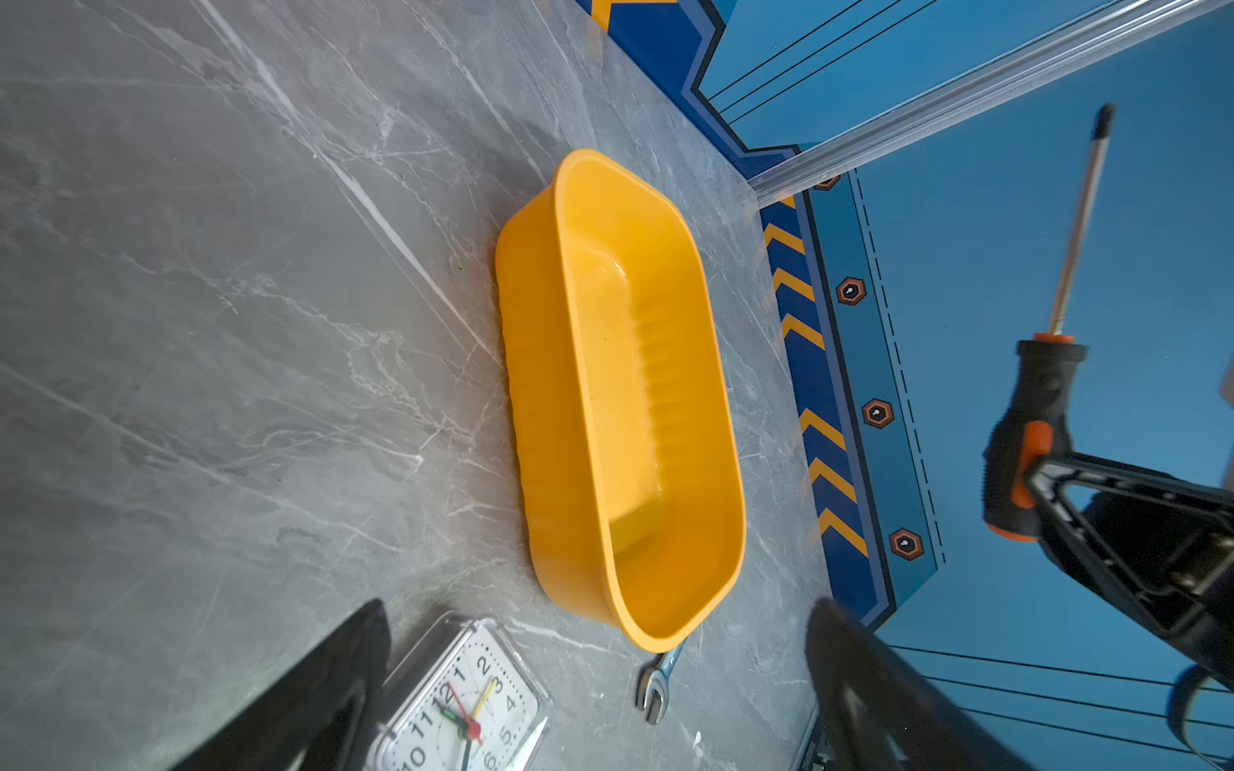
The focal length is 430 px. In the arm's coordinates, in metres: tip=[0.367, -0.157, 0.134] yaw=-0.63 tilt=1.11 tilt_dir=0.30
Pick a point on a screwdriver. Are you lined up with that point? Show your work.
Screwdriver: pixel (1030, 435)
Spot straight below the gripper: (353, 591)
Gap right in the picture ≈ 0.225 m
Gap up in the picture ≈ 0.064 m
Picture right, in the arm's axes = (cos(yaw), sin(yaw)) = (cos(-0.63), sin(-0.63)) = (0.808, -0.589)
Picture up, in the arm's axes = (-sin(yaw), cos(yaw)) = (0.589, 0.808)
Move = gap right × picture right + gap up × picture up = 0.225 × (0.808, -0.589) + 0.064 × (0.589, 0.808) = (0.219, -0.081) m
Goal = tip + move = (0.367, -0.157) + (0.219, -0.081) = (0.586, -0.238) m
Distance to move = √(0.219² + (-0.081)²) = 0.233 m
Lined up (within 0.02 m)? 0.233 ≥ 0.02, so no
